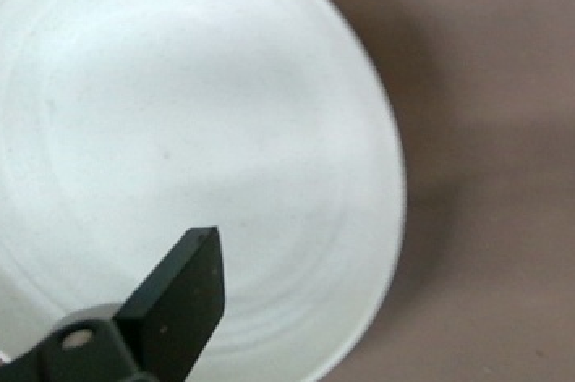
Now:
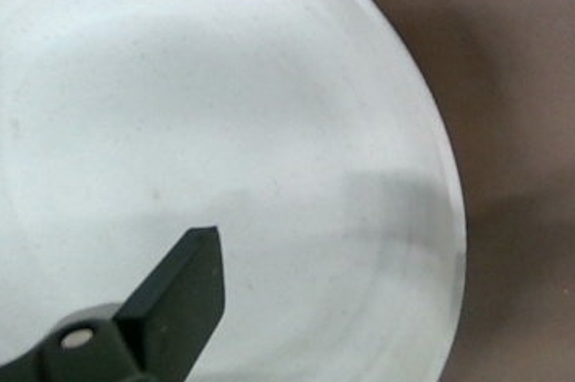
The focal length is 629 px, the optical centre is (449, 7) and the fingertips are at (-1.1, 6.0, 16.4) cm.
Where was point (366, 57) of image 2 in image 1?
[326, 39]
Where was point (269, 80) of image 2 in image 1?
[251, 59]
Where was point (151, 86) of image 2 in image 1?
[158, 68]
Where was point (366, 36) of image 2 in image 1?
[325, 23]
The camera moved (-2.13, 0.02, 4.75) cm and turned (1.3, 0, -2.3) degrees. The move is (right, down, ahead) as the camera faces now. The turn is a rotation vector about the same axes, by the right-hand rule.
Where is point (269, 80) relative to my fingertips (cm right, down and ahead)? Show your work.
Match in image 1: (251, 59)
Lens distortion: small
Corrected for the turn = (251, 59) rotated by (-1.3, 0, 2.3) degrees = (248, 65)
Parallax in x = 248 - 269 = -21 px
Pixels from centre = 248 - 449 = -201 px
Depth = (focal length × move right - pixels from centre × move ahead) / parallax = (629 × (-2.13) - (-201) × 4.75) / (-21) = (-1339.77 - (-954.75)) / (-21) = -385.02 / (-21) = 18.3 cm
Right of the camera = (x - centre x) × depth / focal length = (269 - 449) × 18.3 / 629 = -5.2 cm
Down from the camera = (y - centre y) × depth / focal length = (80 - 7) × 18.3 / 629 = 2.1 cm
From the fingertips = (right, down, depth) - fingertips = (-5.2, 2.1, 18.3) - (-1.1, 6.0, 16.4) = (-4.1, -3.9, 1.9) cm
Between the fingers? no
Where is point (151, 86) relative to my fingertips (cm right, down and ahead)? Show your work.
Match in image 1: (158, 68)
Lens distortion: small
Corrected for the turn = (158, 68) rotated by (-1.3, 0, 2.3) degrees = (155, 71)
Parallax in y = 71 - 86 = -15 px
Pixels from centre = 71 - 7 = 64 px
Depth = (focal length × move down - pixels from centre × move ahead) / parallax = (629 × 0.02 - 64 × 4.75) / (-15) = (12.58 - 304) / (-15) = -291.42 / (-15) = 19.4 cm
Right of the camera = (x - centre x) × depth / focal length = (151 - 449) × 19.4 / 629 = -9.2 cm
Down from the camera = (y - centre y) × depth / focal length = (86 - 7) × 19.4 / 629 = 2.4 cm
From the fingertips = (right, down, depth) - fingertips = (-9.2, 2.4, 19.4) - (-1.1, 6.0, 16.4) = (-8.1, -3.6, 3.0) cm
Between the fingers? no
